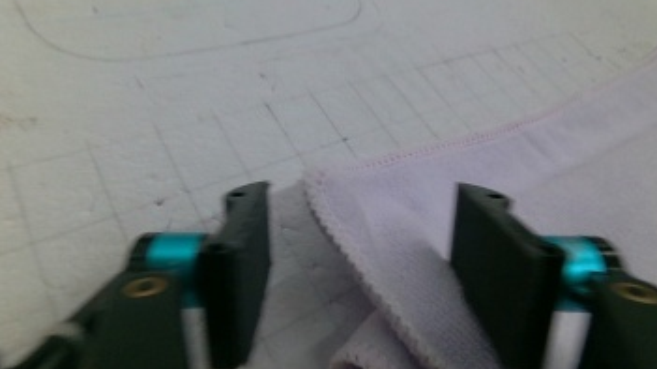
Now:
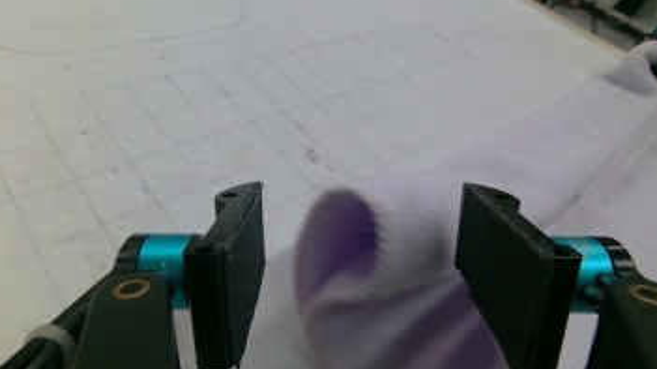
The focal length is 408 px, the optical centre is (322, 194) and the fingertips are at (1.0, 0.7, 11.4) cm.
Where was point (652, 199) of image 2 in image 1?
out of view
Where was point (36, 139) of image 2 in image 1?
[94, 213]
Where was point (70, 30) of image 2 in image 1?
[143, 22]
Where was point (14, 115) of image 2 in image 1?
[66, 167]
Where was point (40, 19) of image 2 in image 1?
[105, 1]
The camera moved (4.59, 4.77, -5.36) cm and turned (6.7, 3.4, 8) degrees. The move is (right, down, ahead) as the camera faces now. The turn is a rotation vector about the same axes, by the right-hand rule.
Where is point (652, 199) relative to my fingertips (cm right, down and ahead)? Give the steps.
Match in image 1: out of view, so can't triangulate
Estimated depth ≈ 21.1 cm
Right of the camera ≈ 17.3 cm
Down from the camera ≈ 0.2 cm
From the fingertips = (right, down, depth) - fingertips = (17.3, 0.2, 21.1) - (1.0, 0.7, 11.4) = (16.3, -0.5, 9.7) cm
If I closed now, would that point be between the fingertips? no
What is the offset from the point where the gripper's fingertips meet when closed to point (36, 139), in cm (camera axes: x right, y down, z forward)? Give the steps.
Match in image 1: (94, 213)
Lens distortion: small
Without the rotation = (94, 213) rotated by (-6.7, -3.4, -8) degrees = (65, 298)
Disparity in y = 298 - 139 = 159 px
Pixels from centre = 298 - 194 = 104 px
Depth = (focal length * move down - pixels from centre * move ahead) / disparity = (408 * 4.77 - 104 * (-5.36)) / 159 = (1946.16 - (-557.44)) / 159 = 2503.6 / 159 = 15.7 cm
Right of the camera = (x - centre x) * depth / focal length = (36 - 322) * 15.7 / 408 = -11.0 cm
Down from the camera = (y - centre y) * depth / focal length = (139 - 194) * 15.7 / 408 = -2.1 cm
From the fingertips = (right, down, depth) - fingertips = (-11.0, -2.1, 15.7) - (1.0, 0.7, 11.4) = (-12.0, -2.8, 4.3) cm
If I closed now, would that point be between the fingertips? no
